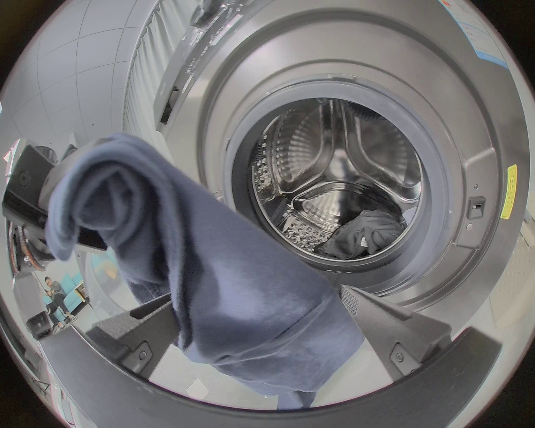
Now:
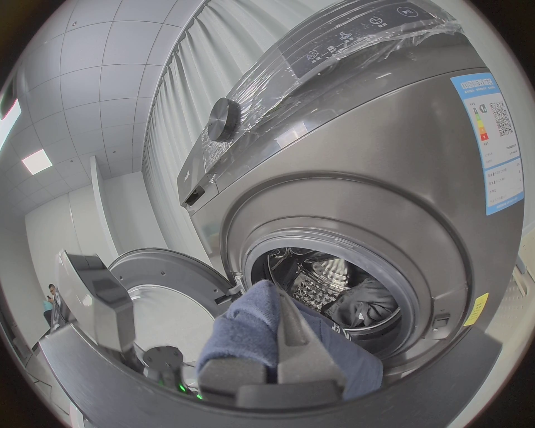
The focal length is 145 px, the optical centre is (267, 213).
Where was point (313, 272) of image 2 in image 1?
[303, 214]
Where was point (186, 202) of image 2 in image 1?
[161, 121]
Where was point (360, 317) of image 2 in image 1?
[363, 243]
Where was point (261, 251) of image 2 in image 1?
[242, 134]
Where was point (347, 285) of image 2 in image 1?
[341, 224]
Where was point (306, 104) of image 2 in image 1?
out of view
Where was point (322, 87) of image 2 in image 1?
out of view
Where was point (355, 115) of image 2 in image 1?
out of view
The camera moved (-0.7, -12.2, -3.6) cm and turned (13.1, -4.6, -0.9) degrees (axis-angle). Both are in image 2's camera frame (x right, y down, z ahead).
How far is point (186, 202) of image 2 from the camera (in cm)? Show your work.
In image 1: (161, 121)
Lens distortion: too large to triangulate
Depth by eye ≈ 34.5 cm
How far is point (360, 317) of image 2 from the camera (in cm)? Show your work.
In image 1: (363, 243)
Lens distortion: too large to triangulate
Depth by eye ≈ 25.2 cm
